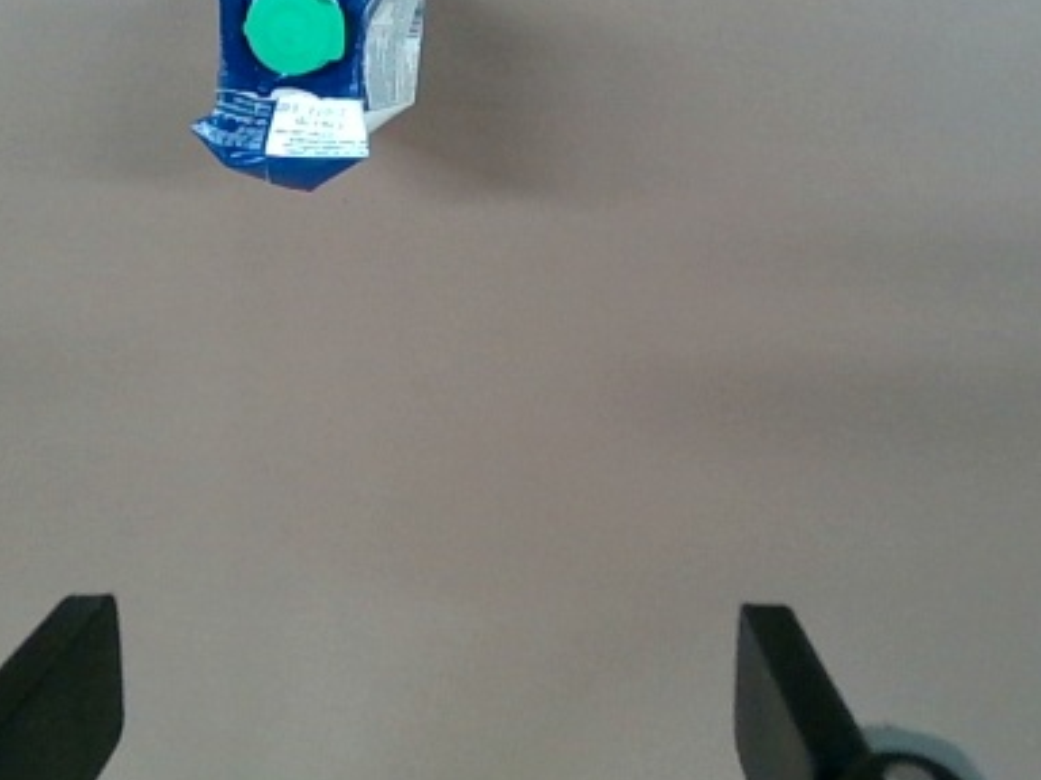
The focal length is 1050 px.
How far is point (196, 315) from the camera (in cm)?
58.3
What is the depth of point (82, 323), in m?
0.584
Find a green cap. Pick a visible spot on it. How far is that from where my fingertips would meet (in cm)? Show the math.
Where the fingertips would meet: pixel (439, 629), depth ≈ 16.4 cm
Green cap: pixel (294, 25), depth ≈ 35.5 cm
Forward = object depth - fingertip depth = 35.5 - 16.4 = 19.1 cm
Right of the fingertips ≈ -6.2 cm
Down from the fingertips ≈ -13.5 cm
Straight-line distance = sqrt(forward^2 + right^2 + down^2) = sqrt(19.1^2 + (-6.2)^2 + (-13.5)^2) = 24.2 cm
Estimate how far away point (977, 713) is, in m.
0.649
